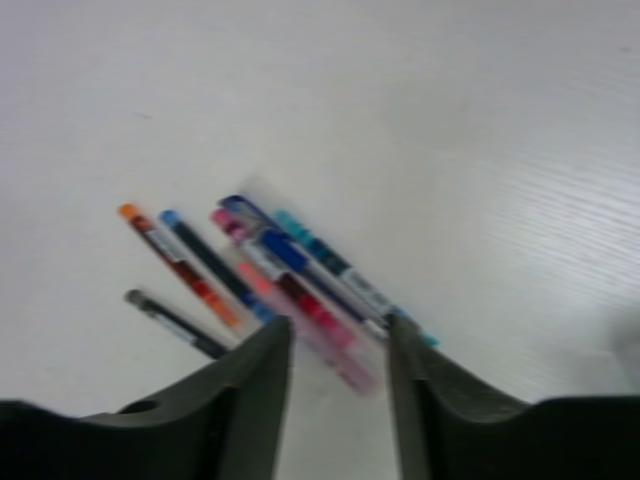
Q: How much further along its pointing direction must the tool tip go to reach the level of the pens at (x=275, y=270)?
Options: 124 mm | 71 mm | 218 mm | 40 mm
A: 71 mm
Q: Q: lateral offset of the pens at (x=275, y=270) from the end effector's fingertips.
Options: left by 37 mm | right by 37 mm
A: left by 37 mm
